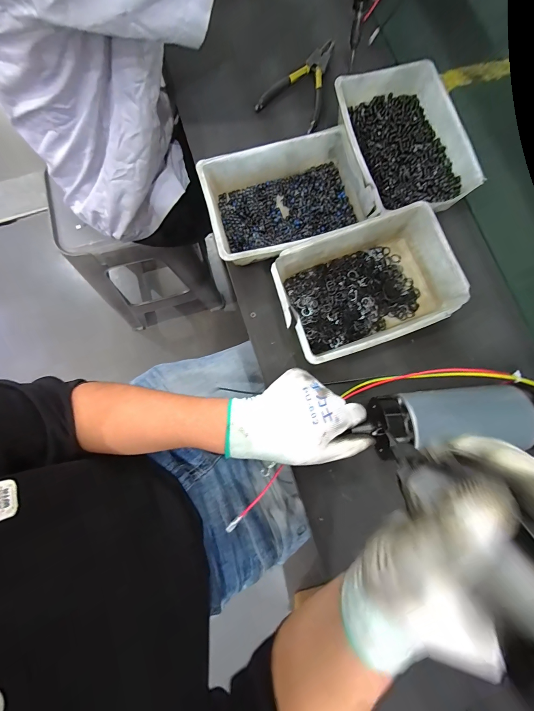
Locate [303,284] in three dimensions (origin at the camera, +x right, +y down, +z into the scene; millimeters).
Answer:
(48, -94, 395)

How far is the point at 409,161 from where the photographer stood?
0.413m

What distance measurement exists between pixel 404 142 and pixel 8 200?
1618 millimetres

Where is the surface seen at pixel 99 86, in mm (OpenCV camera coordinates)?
(-235, -377, 418)

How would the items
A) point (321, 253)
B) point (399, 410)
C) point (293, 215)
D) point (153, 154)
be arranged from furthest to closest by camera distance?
1. point (153, 154)
2. point (293, 215)
3. point (321, 253)
4. point (399, 410)

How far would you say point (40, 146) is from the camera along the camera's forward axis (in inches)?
19.03

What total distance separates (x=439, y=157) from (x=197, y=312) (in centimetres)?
93.8

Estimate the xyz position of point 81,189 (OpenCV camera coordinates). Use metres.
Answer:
(-0.347, -0.310, 0.558)

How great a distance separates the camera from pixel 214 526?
1.490ft

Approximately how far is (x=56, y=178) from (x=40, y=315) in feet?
3.178

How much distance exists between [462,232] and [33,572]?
58.0 centimetres

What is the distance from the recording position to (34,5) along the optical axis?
0.969ft

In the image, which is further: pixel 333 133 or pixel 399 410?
pixel 333 133

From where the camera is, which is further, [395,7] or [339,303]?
[395,7]

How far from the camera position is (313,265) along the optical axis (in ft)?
1.301

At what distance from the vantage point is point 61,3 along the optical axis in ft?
0.953

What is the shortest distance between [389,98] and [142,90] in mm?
348

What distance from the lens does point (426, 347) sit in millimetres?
391

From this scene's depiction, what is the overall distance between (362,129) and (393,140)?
0.047m

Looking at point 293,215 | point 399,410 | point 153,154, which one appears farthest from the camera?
point 153,154

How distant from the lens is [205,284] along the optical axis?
3.413 ft

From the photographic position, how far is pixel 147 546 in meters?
0.314

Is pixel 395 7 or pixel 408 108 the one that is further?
pixel 395 7
